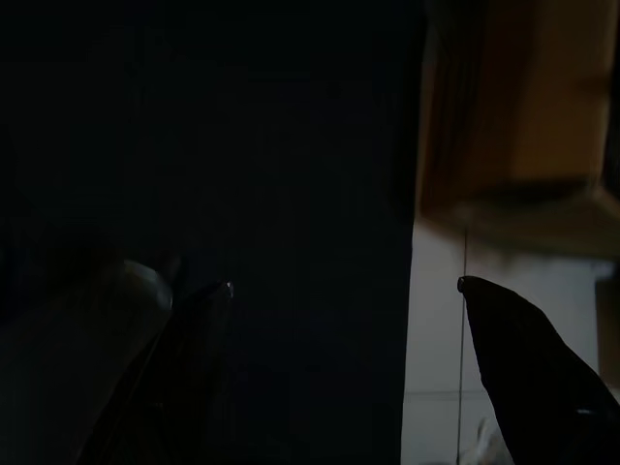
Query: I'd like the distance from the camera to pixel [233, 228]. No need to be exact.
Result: 58 cm.
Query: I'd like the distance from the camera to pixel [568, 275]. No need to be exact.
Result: 81 cm.
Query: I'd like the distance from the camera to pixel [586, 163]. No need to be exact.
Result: 40 cm.
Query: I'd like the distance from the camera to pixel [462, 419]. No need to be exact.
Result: 71 cm.
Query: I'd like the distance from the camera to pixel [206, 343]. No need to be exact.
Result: 8 cm.
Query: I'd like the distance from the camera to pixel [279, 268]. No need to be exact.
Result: 60 cm.
